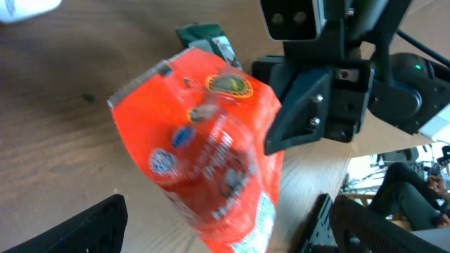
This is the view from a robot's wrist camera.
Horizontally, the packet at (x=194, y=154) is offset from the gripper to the left.
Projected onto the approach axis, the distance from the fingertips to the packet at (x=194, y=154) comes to 2.6 cm.
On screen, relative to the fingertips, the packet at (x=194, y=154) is higher.
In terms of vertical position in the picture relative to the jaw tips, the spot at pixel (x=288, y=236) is further down.
